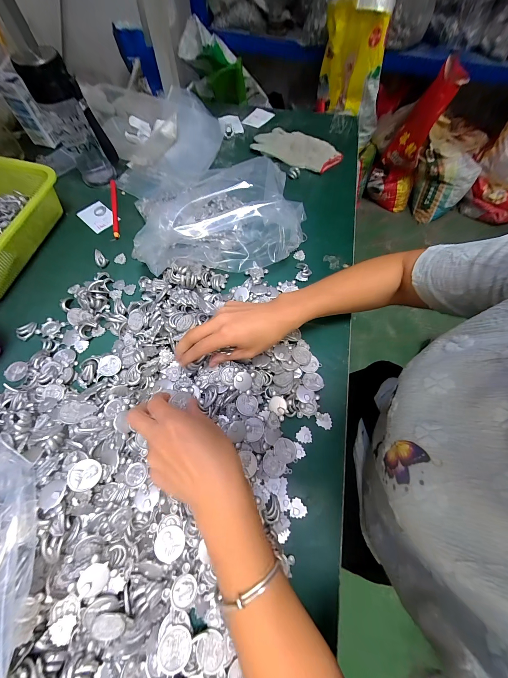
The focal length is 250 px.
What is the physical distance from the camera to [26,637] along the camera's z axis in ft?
0.76

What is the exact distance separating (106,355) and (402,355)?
4.105ft

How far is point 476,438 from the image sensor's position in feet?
0.64

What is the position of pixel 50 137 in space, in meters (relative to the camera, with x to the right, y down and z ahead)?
(-0.454, -0.448, 0.559)

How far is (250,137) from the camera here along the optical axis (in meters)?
0.61

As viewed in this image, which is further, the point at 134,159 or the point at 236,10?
the point at 236,10

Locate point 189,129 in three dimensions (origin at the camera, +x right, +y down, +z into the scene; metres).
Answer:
(-0.144, -0.467, 0.558)

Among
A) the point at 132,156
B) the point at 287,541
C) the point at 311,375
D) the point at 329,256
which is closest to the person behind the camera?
the point at 287,541

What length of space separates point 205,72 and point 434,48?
43.91 inches

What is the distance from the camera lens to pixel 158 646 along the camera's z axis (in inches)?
9.07

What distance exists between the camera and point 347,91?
3.627ft

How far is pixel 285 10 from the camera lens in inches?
50.43

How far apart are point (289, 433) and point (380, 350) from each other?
3.376 feet

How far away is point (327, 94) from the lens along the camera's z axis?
120.4 centimetres

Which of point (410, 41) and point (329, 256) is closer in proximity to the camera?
point (329, 256)

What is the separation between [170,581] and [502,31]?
84.36 inches

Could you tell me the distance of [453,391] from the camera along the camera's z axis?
0.22m

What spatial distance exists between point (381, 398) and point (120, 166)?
0.74 m

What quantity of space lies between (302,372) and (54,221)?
52.5 cm

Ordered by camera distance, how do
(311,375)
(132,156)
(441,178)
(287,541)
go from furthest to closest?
1. (441,178)
2. (132,156)
3. (311,375)
4. (287,541)

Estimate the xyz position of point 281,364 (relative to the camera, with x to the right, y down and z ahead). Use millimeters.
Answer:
(40, 37, 355)

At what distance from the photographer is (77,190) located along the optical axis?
0.53 metres
